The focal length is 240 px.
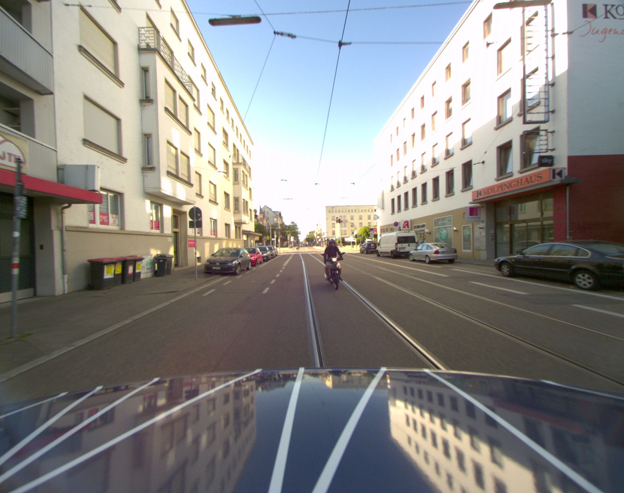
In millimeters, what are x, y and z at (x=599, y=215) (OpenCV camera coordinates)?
(13306, -1438, 11793)

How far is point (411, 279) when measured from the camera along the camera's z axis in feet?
35.5

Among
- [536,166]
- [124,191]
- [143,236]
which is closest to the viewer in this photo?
[124,191]

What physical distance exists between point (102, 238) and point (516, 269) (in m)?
16.0

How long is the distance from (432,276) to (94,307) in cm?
1284

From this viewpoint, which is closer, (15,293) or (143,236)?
(15,293)

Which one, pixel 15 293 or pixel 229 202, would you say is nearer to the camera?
pixel 15 293

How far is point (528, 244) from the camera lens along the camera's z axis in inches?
567

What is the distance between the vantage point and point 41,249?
22.6ft

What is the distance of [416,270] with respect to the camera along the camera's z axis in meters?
14.1

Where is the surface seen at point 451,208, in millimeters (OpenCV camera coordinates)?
(11464, -3094, 20538)

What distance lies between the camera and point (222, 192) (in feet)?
74.9

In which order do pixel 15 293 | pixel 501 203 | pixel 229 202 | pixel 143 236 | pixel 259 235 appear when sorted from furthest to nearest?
pixel 259 235
pixel 229 202
pixel 501 203
pixel 143 236
pixel 15 293

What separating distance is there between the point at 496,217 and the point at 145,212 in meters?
20.8

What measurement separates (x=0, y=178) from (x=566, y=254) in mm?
15350

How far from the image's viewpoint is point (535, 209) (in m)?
16.8

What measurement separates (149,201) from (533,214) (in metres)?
23.3

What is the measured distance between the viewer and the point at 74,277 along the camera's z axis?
766cm

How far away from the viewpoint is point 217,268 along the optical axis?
39.3ft

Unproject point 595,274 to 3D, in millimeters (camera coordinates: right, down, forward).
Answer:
(8119, 812, 7308)

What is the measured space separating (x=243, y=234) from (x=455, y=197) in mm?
23028

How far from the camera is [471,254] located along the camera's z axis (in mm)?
18271
